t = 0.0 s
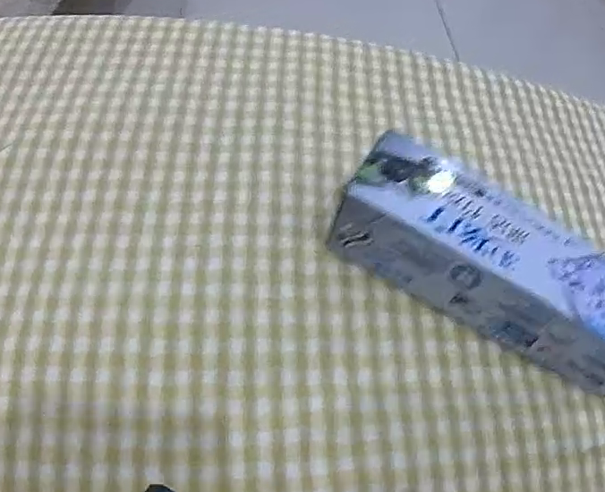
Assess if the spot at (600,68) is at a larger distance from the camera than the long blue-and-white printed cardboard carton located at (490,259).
yes
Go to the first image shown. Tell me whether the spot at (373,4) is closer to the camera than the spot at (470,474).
no
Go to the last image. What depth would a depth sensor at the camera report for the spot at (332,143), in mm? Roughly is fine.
268 mm
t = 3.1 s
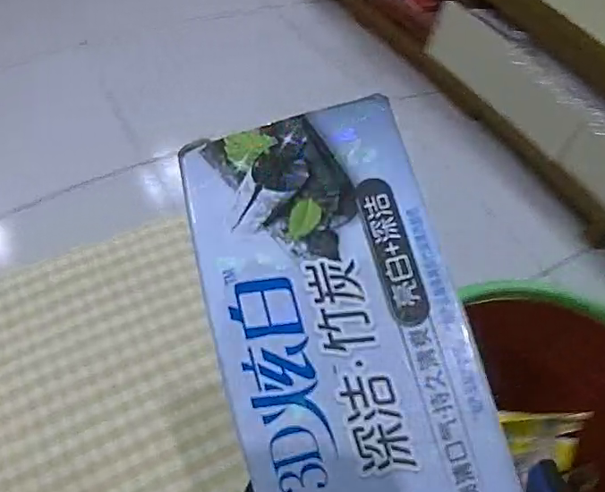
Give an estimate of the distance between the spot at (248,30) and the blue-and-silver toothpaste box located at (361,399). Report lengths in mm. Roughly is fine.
1545 mm
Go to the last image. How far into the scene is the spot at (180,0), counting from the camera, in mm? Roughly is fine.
1593 mm
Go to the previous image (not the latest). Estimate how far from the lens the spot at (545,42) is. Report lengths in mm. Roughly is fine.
1256 mm
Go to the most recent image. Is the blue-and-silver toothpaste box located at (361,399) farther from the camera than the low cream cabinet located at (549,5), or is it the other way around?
the low cream cabinet
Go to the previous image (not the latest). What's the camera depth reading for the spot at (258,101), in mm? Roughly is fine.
277 mm
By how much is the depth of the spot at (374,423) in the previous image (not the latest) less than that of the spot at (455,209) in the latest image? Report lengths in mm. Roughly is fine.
899 mm
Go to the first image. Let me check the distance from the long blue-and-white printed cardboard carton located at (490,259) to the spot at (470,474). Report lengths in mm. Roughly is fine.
84 mm
